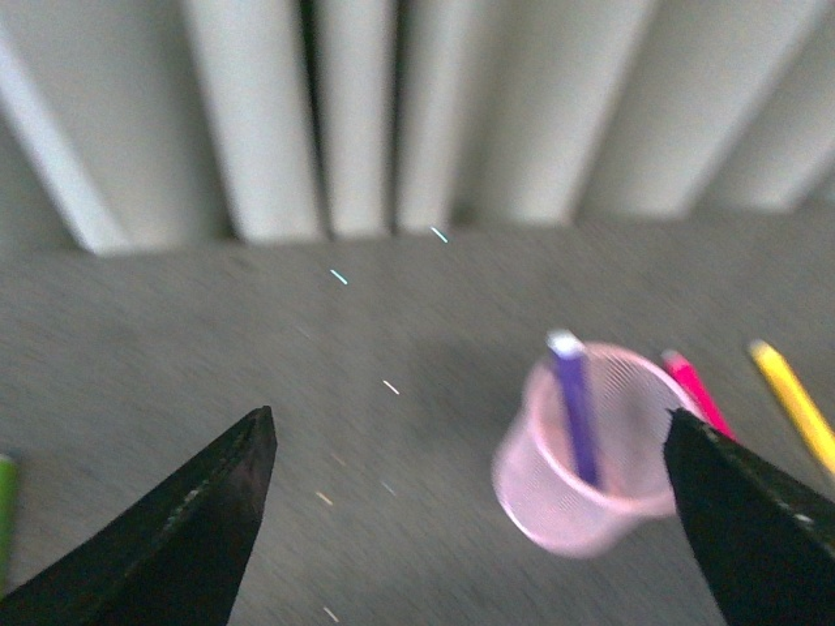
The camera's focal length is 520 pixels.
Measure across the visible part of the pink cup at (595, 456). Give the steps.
True size ≈ 12.7 cm
Opposite edges: (555, 553), (638, 355)
Apparent size = √((638 − 555)² + (553 − 355)²) = 215 px
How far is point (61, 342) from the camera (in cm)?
37.2
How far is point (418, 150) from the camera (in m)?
0.415
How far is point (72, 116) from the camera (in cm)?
33.1
